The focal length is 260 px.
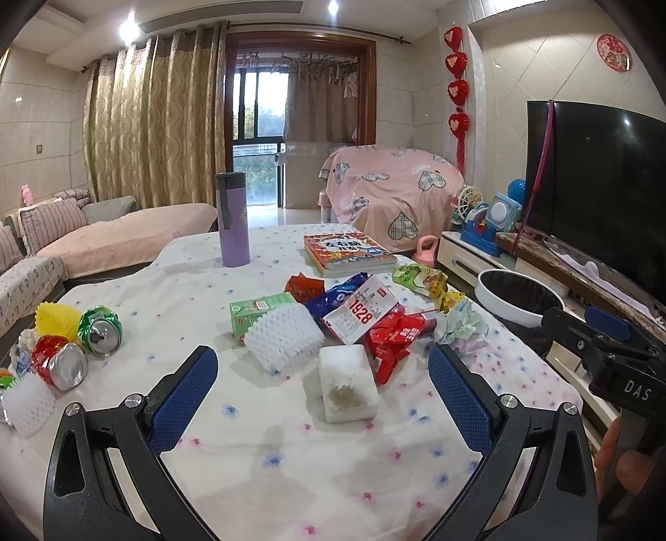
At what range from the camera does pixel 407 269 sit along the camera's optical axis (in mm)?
486

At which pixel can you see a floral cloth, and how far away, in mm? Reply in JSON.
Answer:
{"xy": [333, 479], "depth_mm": 152}

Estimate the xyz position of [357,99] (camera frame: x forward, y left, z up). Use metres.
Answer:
(2.258, -0.389, 1.837)

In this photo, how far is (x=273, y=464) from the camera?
0.162m

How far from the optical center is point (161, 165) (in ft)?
6.130

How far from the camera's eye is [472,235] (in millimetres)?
1260

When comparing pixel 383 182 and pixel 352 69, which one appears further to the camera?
pixel 352 69

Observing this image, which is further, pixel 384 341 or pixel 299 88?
pixel 299 88

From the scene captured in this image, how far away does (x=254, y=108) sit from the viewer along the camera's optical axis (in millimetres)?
3088

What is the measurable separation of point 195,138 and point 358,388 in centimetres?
234.0

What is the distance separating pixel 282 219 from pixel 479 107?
8.395ft

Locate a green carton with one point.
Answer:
(258,312)

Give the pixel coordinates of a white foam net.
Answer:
(285, 335)

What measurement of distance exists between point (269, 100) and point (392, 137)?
203.0 centimetres

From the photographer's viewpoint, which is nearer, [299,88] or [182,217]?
[182,217]

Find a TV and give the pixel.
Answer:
(600, 183)

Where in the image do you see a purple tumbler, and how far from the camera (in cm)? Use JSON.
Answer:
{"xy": [232, 221], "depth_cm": 46.7}

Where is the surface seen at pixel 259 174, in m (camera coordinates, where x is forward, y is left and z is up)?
(3.505, 0.897, 1.446)

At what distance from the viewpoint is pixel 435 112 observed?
1.791 m

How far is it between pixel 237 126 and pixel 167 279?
141.14 inches

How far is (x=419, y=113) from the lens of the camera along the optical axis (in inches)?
79.45

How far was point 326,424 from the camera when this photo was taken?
203 mm

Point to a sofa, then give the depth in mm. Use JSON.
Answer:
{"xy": [104, 241], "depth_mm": 1121}
